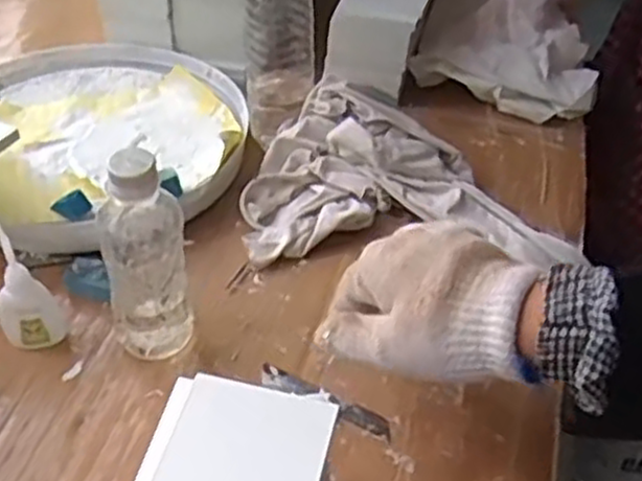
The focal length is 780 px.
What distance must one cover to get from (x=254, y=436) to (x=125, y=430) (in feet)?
0.491

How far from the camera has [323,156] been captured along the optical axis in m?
0.708

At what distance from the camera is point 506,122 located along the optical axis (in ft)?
2.736

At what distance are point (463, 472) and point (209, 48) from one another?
1.734ft

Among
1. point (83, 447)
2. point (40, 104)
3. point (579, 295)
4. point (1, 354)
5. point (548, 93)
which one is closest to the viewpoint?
point (579, 295)

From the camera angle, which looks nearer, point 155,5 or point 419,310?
point 419,310

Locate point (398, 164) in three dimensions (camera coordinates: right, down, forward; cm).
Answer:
(6.8, -6.7, 69.5)

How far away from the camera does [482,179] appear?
2.452ft

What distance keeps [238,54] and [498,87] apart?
0.278 m

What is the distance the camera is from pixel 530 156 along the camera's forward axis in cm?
79.2

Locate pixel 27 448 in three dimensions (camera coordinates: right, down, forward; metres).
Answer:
(-0.194, 0.138, 0.504)

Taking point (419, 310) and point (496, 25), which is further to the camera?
point (496, 25)

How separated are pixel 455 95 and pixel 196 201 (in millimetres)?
335

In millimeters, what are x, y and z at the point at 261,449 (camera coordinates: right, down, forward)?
(-31, 108, 401)

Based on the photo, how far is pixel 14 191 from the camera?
2.176ft

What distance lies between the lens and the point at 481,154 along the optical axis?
2.527 feet

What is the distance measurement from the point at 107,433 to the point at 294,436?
173 mm

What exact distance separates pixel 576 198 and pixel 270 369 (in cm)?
35.3

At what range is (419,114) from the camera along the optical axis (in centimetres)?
83.8

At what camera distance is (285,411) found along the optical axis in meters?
0.415

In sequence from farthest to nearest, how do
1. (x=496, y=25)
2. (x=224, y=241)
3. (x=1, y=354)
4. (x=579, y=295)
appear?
(x=496, y=25)
(x=224, y=241)
(x=1, y=354)
(x=579, y=295)

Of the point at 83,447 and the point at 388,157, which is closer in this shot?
the point at 83,447

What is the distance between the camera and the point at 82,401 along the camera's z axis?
21.00 inches
